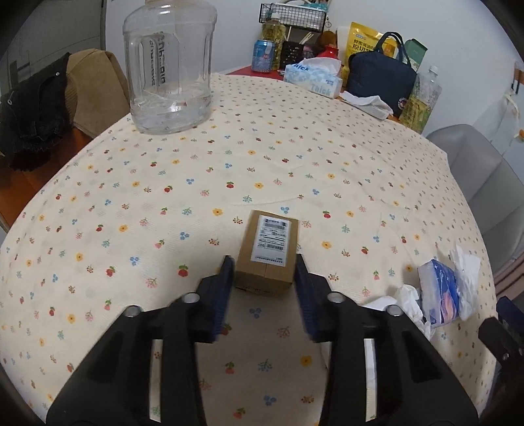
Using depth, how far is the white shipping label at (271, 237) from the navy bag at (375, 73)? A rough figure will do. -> approx. 62 centimetres
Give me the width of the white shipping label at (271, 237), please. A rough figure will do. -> approx. 2 centimetres
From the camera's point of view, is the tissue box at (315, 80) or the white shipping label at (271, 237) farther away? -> the tissue box
